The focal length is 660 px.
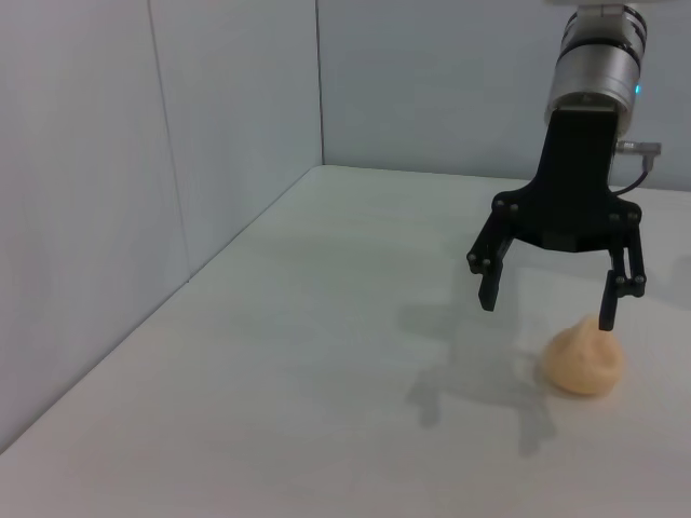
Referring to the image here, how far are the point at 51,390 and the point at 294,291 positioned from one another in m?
0.24

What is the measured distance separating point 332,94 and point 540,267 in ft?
1.37

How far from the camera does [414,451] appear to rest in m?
0.47

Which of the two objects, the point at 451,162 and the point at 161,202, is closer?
the point at 161,202

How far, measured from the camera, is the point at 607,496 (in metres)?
0.44

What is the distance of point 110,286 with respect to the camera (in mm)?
584

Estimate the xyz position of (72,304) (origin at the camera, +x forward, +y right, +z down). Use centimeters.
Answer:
(54.3, -21.7, 3.5)

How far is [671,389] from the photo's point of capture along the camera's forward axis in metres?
0.53

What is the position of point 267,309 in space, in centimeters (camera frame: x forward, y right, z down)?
(64.5, -7.0, 4.7)

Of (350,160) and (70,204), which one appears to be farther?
(350,160)

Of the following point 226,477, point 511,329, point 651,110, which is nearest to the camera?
point 226,477

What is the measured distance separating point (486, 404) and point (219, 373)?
0.725ft

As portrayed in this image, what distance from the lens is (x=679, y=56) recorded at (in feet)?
2.67

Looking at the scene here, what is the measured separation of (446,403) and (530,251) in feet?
0.92

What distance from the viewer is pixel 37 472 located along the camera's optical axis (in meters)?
0.47

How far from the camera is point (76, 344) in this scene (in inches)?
21.73

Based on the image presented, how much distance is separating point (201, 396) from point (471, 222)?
1.378 feet

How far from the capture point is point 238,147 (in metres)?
0.76

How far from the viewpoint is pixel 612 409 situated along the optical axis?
0.51 m

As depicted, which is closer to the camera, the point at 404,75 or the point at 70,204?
the point at 70,204

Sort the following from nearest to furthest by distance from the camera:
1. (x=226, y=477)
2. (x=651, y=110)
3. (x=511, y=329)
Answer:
(x=226, y=477)
(x=511, y=329)
(x=651, y=110)

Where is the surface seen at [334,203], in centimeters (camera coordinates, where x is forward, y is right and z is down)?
(87.7, -0.5, -7.8)

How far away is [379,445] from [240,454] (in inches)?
4.00
